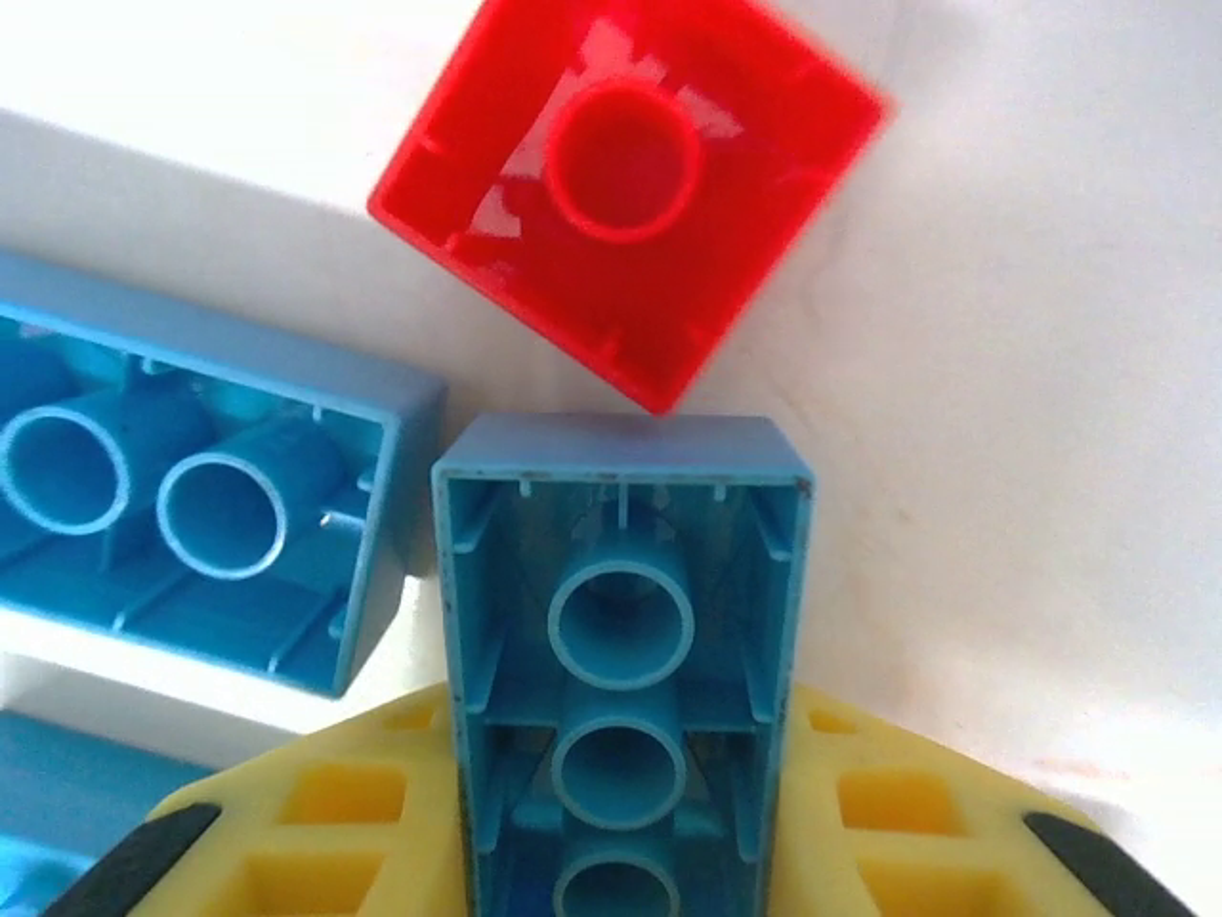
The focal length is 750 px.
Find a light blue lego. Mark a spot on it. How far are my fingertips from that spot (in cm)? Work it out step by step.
Where the fingertips would meet: pixel (618, 727), depth: about 9.4 cm
Light blue lego: pixel (214, 472), depth: about 7.7 cm
Ahead = object depth - fingertip depth = 7.7 - 9.4 = -1.7 cm
Right of the fingertips: about -4.2 cm
Down from the fingertips: about -3.2 cm
Distance = sqrt(ahead^2 + right^2 + down^2) = sqrt((-1.7)^2 + (-4.2)^2 + (-3.2)^2) = 5.5 cm
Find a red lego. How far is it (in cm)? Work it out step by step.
Position in the image: (613, 163)
Edges: (464, 39), (779, 259)
Size in pixels = sqrt((779 - 464)^2 + (259 - 39)^2) = 384 px
Real size: about 3.2 cm
Depth = focal length * real size / size in pixels = 750 * 3.2 / 384 = 6.2 cm
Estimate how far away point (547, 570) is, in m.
0.088
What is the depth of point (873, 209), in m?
0.084
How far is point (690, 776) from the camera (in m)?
0.085
